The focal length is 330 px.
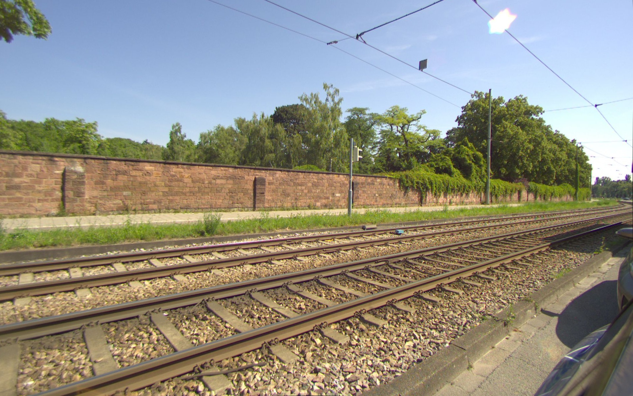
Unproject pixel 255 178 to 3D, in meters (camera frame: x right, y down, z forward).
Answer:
(-2.77, -0.75, 15.85)

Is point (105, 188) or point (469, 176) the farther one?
point (469, 176)

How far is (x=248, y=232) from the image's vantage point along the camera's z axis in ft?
30.4

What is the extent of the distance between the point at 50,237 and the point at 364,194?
16.9 m

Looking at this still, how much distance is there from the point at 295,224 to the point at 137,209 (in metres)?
6.57

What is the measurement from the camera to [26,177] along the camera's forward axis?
1050 cm

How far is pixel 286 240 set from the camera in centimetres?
889

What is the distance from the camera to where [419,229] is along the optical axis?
12.8 m

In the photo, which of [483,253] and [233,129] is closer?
[483,253]

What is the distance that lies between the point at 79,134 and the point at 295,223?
221ft

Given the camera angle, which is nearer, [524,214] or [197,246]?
[197,246]

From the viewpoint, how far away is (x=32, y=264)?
5.49 m

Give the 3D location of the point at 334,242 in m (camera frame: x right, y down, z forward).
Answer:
(0.65, 1.32, 9.40)

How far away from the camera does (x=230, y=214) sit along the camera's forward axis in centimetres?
1364

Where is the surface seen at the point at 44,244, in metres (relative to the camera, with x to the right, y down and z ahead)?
(-5.25, 0.95, 6.42)

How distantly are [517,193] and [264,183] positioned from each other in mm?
38845

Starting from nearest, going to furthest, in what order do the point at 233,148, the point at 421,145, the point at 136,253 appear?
the point at 136,253 < the point at 421,145 < the point at 233,148

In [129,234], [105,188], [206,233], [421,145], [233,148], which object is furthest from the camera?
[233,148]

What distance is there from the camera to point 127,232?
24.9ft

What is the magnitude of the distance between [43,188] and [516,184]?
4550 cm

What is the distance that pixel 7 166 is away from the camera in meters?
10.2

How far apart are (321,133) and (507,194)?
2332 cm

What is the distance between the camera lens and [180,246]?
7.81 metres
